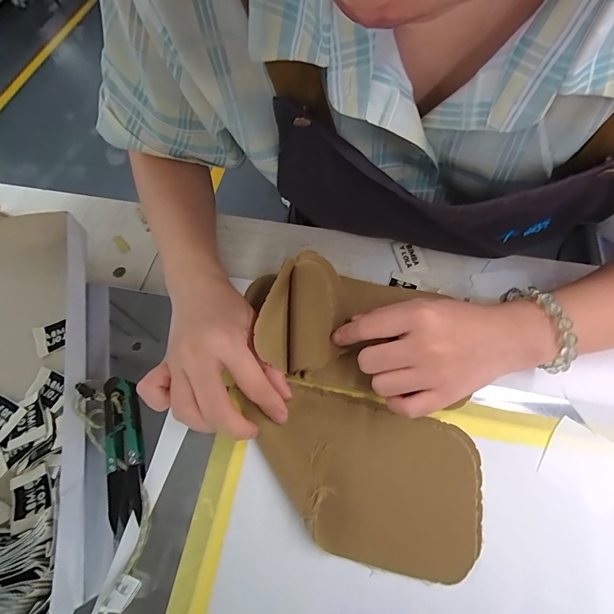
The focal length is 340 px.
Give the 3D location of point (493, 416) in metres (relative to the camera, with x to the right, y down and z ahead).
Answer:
(0.140, 0.083, 0.258)

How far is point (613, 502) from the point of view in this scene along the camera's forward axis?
0.232 metres

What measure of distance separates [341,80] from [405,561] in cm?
29.4

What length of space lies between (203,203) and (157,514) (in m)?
0.258

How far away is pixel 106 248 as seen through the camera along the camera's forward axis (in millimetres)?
363

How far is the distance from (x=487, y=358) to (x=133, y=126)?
334 mm

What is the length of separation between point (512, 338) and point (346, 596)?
0.656 feet

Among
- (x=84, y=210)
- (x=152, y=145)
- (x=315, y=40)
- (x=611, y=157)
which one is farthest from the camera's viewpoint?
(x=84, y=210)

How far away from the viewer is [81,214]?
37.8 centimetres

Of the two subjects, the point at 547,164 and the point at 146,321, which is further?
the point at 146,321

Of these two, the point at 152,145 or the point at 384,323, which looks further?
the point at 152,145

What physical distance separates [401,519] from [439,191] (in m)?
0.247

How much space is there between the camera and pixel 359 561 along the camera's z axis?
221mm

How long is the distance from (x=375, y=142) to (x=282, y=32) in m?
0.099

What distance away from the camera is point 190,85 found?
0.761 ft

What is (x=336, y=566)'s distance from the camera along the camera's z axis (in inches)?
8.73

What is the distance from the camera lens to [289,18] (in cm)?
18.4

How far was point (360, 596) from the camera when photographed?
21.5 cm

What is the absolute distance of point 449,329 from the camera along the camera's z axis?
0.732 feet

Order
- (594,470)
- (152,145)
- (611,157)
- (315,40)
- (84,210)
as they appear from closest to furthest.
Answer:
1. (315,40)
2. (611,157)
3. (594,470)
4. (152,145)
5. (84,210)

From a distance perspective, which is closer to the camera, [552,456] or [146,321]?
[552,456]

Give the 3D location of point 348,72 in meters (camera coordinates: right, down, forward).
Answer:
(0.022, -0.127, 0.185)

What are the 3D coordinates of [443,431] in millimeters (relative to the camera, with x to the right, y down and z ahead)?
(101, 92, 253)
